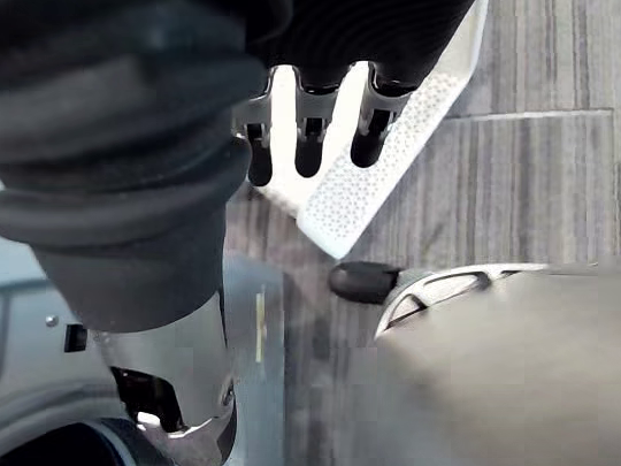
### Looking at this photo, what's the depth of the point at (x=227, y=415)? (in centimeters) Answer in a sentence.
It's about 8.8 cm away.

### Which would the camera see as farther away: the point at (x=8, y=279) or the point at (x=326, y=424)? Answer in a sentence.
It would be the point at (x=326, y=424).

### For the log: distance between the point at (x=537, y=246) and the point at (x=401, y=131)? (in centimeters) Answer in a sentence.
I get 27.5 cm.

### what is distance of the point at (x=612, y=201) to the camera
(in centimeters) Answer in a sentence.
It's 53.3 cm away.

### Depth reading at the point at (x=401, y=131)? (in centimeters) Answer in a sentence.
It's 59.8 cm away.

